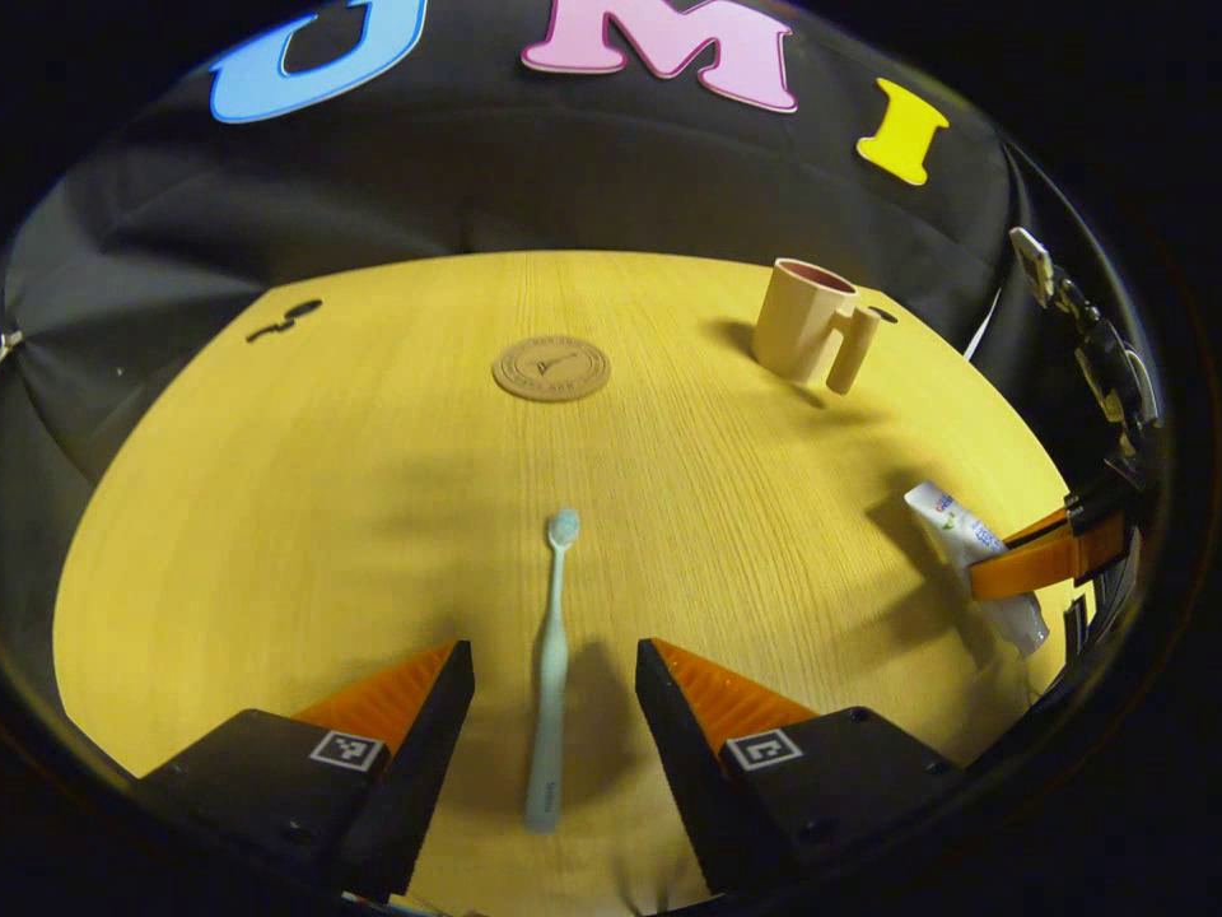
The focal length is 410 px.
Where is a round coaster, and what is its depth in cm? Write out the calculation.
Pixel: (553, 367)
Opposite edges: (491, 369), (610, 369)
Size in the image = 610 - 491 = 119 px
Real size ≈ 9.2 cm
Depth = focal length × real size / size in the image = 410 × 9.2 / 119 = 31.7 cm
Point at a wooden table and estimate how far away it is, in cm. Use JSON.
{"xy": [275, 534], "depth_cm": 19.1}
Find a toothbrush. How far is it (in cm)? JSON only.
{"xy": [549, 664], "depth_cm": 15.0}
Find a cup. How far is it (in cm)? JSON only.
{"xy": [811, 340], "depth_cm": 26.9}
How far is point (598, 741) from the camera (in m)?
0.128
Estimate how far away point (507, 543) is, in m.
0.197
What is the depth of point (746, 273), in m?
0.497
